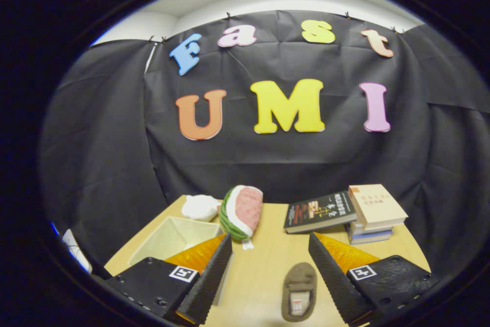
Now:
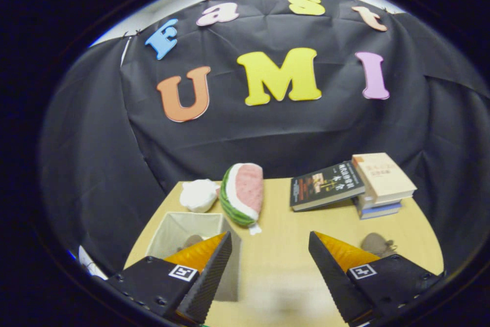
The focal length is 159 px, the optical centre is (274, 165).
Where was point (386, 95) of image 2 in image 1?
[387, 128]
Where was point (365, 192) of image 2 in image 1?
[357, 219]
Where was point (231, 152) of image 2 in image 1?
[235, 175]
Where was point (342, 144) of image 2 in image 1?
[341, 176]
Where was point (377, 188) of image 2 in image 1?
[368, 215]
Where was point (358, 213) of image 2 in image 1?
[348, 238]
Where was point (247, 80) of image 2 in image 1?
[258, 108]
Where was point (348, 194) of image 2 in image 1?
[341, 220]
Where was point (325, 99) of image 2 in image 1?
[328, 131]
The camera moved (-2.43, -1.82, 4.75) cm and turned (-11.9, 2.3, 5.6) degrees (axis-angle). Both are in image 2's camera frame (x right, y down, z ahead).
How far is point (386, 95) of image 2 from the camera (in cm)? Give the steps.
Same point in image 1: (387, 128)
Lens distortion: too large to triangulate
Depth ≈ 59.5 cm
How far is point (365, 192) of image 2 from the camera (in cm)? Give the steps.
Same point in image 1: (357, 219)
Lens distortion: too large to triangulate
Depth ≈ 46.3 cm
